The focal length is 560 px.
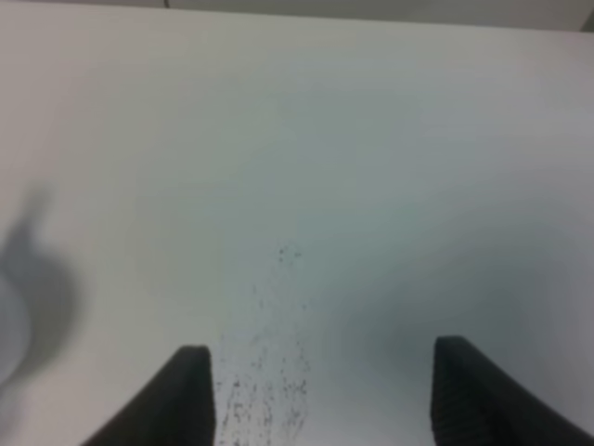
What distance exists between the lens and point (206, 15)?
354 mm

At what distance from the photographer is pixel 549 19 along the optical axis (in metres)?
0.34

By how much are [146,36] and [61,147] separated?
0.283ft

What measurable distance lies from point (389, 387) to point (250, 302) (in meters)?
0.09

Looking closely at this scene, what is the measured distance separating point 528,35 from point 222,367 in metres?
0.27

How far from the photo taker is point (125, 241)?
31.4 centimetres

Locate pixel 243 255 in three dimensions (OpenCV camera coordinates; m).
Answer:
(-0.029, 0.016, 0.310)

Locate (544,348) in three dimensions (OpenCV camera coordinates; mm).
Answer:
(128, 63, 291)

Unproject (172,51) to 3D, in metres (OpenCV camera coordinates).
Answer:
(-0.076, -0.108, 0.347)

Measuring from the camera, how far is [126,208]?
0.32 metres

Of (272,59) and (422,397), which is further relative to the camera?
(272,59)

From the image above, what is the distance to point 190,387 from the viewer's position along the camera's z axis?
104 mm

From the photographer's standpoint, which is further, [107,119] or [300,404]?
[107,119]

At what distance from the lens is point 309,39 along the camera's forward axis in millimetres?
347

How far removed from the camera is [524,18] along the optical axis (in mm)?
345

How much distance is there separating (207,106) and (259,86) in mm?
33

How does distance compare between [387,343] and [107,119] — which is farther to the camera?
[107,119]

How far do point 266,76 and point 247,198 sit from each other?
0.258 feet

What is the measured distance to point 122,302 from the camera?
0.30 meters

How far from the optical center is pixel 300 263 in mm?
308

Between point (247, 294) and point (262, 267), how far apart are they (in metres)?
0.02
